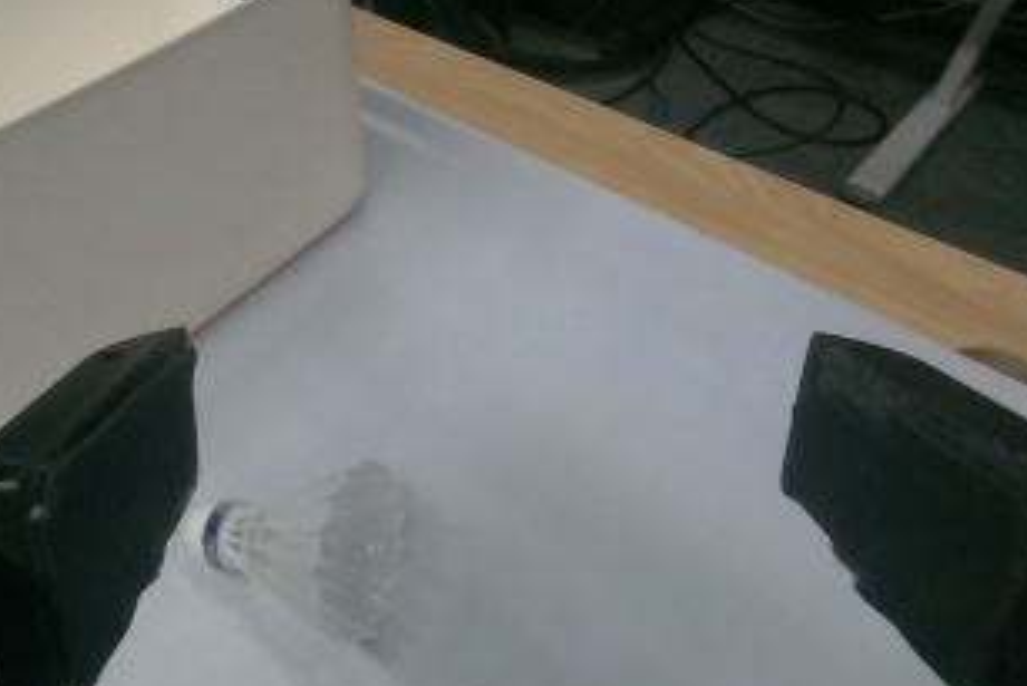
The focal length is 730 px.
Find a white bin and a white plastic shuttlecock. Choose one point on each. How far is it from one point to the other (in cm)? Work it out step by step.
White bin: at (35, 142), depth ~ 23.7 cm
White plastic shuttlecock: at (316, 543), depth ~ 23.3 cm
Difference across the image ~ 16.0 cm
Depth difference = 23.7 - 23.3 = 0.4 cm
Straight-line distance = sqrt(difference across the image**2 + depth difference**2) = sqrt(16.0**2 + 0.4**2) = 16.0 cm
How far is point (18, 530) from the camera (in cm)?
6.2
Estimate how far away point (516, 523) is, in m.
0.29
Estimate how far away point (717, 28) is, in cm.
172.5
